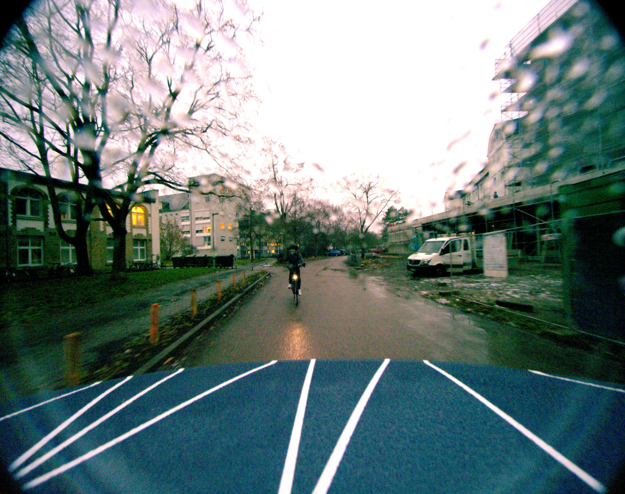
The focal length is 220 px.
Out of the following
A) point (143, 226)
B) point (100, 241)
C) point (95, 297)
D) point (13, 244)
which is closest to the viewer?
point (95, 297)

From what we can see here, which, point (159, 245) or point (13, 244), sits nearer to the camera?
point (13, 244)

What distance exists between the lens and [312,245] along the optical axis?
47793 mm

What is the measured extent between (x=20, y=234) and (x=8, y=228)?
0.65 m

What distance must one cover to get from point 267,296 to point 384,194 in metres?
17.7

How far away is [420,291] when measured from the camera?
8.87 m

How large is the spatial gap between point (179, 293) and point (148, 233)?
19982mm

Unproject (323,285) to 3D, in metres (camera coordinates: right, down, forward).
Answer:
(0.46, 1.76, 10.68)

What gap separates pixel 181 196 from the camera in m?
14.1

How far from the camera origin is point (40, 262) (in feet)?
55.1

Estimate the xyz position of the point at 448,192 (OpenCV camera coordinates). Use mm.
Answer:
(46054, -19623, 75117)

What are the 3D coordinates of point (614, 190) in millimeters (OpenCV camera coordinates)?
(5267, -1036, 3842)

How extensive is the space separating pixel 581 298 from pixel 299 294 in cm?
595

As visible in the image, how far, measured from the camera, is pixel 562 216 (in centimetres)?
477

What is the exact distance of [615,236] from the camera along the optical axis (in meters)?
3.01

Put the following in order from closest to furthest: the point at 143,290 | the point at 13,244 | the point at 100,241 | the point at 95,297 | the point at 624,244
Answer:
the point at 624,244
the point at 95,297
the point at 143,290
the point at 13,244
the point at 100,241

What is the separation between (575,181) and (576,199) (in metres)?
16.5

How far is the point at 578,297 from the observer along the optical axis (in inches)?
134

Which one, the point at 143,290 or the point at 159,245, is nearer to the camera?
the point at 143,290

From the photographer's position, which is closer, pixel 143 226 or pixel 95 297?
pixel 95 297

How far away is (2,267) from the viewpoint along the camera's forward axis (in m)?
14.8

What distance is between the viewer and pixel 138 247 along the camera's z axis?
2294cm

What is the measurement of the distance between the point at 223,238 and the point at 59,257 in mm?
35252
